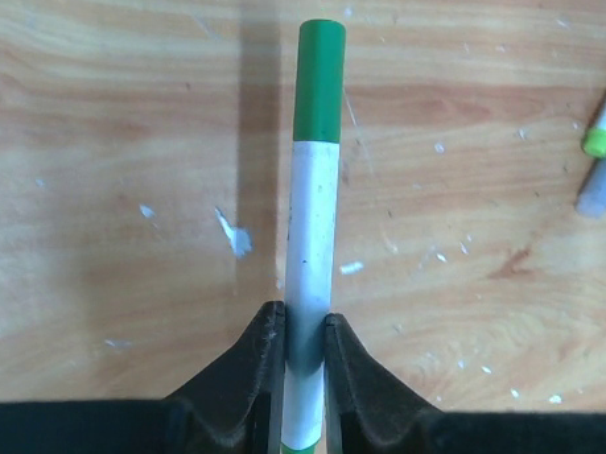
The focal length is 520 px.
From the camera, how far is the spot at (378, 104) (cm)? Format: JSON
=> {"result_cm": 17.6}
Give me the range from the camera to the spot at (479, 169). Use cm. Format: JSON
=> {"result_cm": 19.5}
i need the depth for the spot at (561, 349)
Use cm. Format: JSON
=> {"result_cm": 22.4}
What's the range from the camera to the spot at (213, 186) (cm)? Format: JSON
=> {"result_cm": 15.7}
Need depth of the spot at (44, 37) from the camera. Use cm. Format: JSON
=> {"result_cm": 13.6}
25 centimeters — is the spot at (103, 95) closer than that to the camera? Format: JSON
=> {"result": true}
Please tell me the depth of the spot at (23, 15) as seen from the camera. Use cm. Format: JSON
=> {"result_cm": 13.4}
